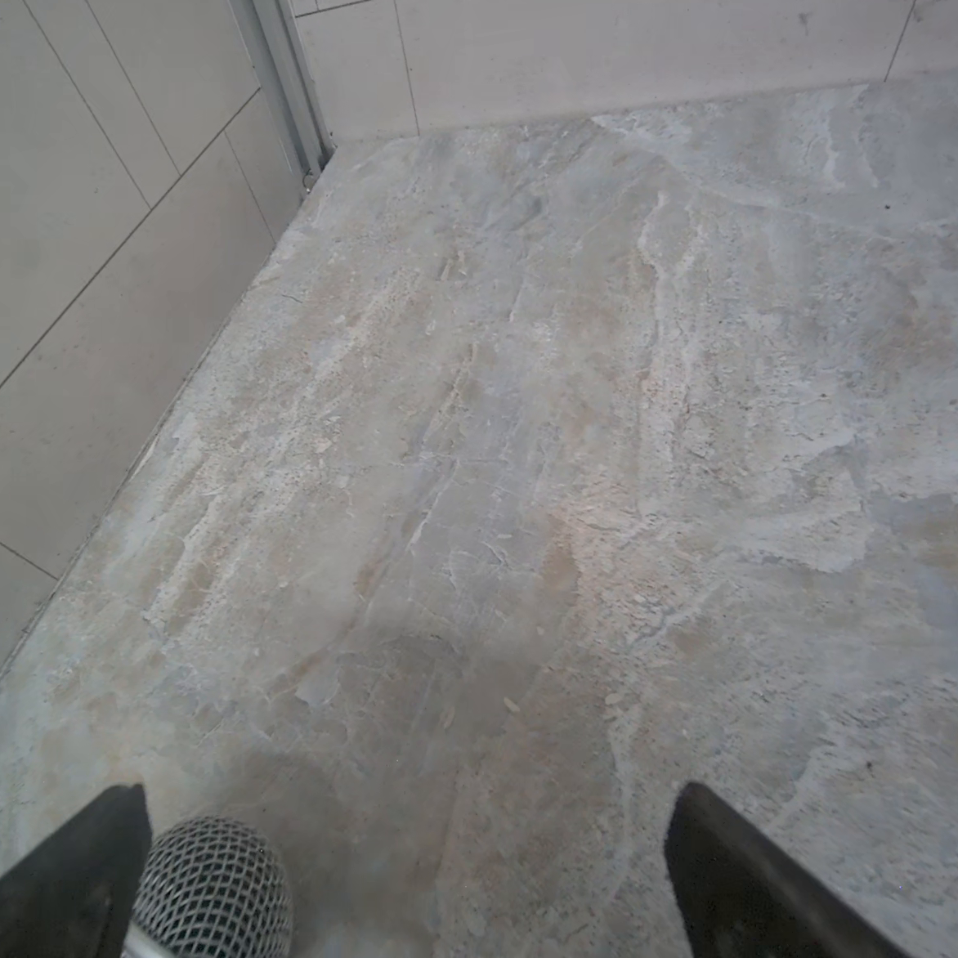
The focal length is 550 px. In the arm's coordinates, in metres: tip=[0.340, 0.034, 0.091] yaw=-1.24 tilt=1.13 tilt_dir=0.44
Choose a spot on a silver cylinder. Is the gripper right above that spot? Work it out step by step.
Silver cylinder: at (210, 886)
Spot straight below the gripper: (473, 857)
Gap right in the image ≈ -0.062 m
Gap up in the image ≈ -0.007 m
Image right, in the arm's axes = (cos(yaw), sin(yaw)) = (cos(-1.24), sin(-1.24)) = (0.325, -0.946)
Image up, in the arm's axes = (-sin(yaw), cos(yaw)) = (0.946, 0.325)
Move = gap right · image right + gap up · image up = -0.062 · (0.325, -0.946) + (-0.007) · (0.946, 0.325) = (-0.027, 0.056) m
New position = tip + move = (0.340, 0.034) + (-0.027, 0.056) = (0.313, 0.090) m
Length of the move = √((-0.027)² + 0.056²) = 0.062 m
Lined up (within 0.02 m)? 0.062 ≥ 0.02, so no
